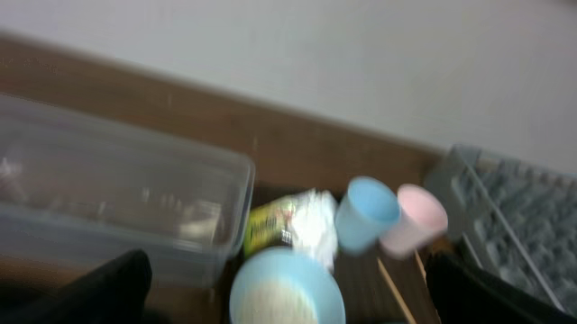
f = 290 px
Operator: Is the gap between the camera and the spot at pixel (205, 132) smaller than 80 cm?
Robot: yes
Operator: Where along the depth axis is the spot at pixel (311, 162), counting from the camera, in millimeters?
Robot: 541 mm
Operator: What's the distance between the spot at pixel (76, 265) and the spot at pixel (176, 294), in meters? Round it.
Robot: 0.10 m
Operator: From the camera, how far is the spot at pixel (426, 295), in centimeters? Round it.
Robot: 40 cm
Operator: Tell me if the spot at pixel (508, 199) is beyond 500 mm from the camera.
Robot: yes
